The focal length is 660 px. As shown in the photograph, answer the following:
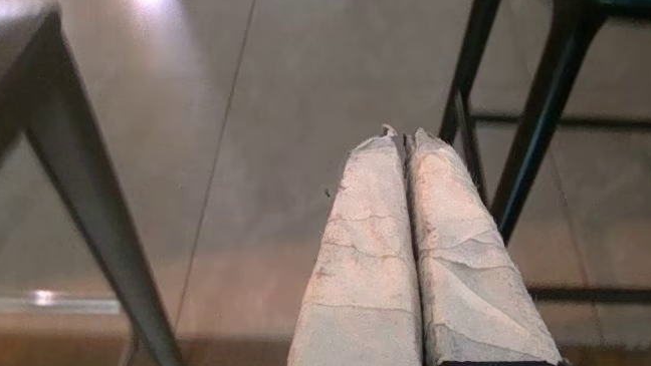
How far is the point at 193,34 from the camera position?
58.60 inches

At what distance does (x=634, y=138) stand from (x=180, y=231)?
0.848 metres

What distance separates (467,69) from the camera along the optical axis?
98.0 centimetres

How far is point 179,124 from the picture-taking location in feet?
4.157

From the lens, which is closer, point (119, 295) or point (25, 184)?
point (119, 295)

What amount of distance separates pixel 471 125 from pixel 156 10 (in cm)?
91.3

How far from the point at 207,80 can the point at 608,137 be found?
0.804 m

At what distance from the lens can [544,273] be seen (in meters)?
1.002

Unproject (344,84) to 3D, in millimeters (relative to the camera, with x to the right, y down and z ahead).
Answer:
(40, -204, 1352)

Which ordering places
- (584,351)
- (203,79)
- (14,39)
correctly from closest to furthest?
1. (14,39)
2. (584,351)
3. (203,79)

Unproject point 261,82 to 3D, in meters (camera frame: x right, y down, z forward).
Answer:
(-0.130, -0.209, 1.362)

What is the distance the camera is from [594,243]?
104.1cm

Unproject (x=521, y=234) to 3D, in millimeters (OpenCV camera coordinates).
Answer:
(324, 84, 1063)

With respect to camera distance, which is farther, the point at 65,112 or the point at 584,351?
the point at 584,351

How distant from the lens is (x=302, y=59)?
141.2 centimetres

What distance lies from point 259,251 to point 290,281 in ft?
0.257

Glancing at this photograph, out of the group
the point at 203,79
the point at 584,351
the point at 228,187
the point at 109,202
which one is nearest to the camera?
the point at 109,202

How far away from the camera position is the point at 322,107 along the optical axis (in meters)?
1.300

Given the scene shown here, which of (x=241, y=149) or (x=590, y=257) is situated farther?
(x=241, y=149)

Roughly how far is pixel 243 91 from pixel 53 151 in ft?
2.769

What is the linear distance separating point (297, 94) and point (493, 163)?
0.415 meters

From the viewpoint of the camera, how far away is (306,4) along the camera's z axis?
5.158 ft

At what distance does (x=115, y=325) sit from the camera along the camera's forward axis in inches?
37.51
